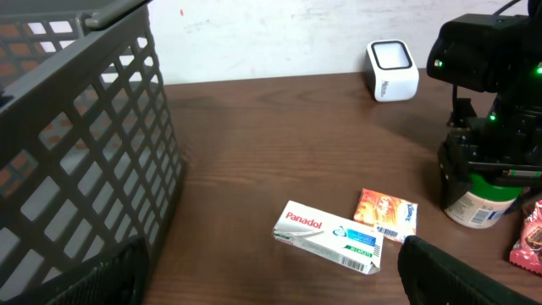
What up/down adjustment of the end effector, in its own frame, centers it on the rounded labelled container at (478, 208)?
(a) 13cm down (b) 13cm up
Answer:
a
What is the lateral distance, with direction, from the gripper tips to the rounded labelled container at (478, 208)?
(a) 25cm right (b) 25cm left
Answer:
a
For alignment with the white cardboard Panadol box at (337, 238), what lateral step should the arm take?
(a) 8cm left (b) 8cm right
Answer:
b
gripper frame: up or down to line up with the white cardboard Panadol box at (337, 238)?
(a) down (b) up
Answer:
a
